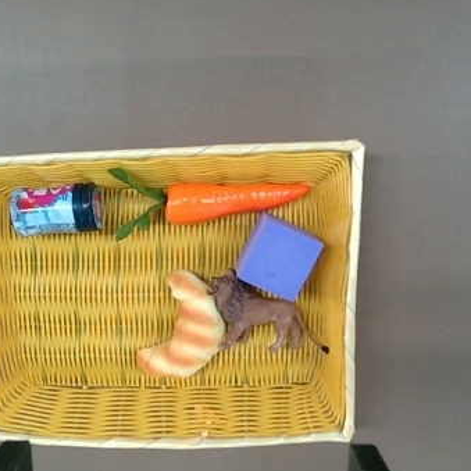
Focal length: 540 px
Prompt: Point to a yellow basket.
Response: (x=149, y=153)

